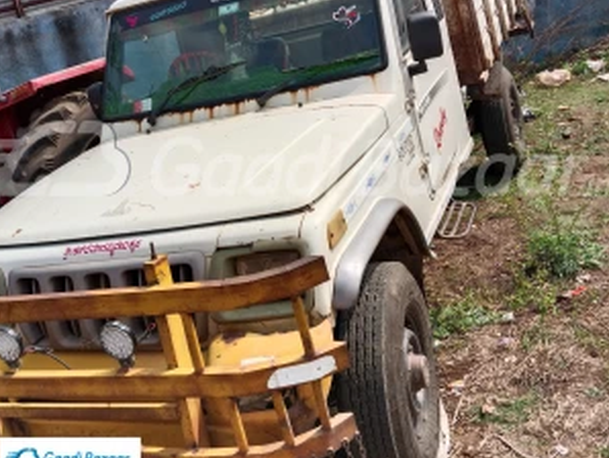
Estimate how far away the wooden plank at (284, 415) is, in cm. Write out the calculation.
Edge pixels: (275, 391), (291, 445)
Actual size ≈ 16.9 cm
Apparent size = √((291 - 275)² + (445 - 391)²) = 56 px
Focal length ≈ 810 px
Depth = focal length · actual size / apparent size = 810 · 16.9 / 56 = 244.4 cm
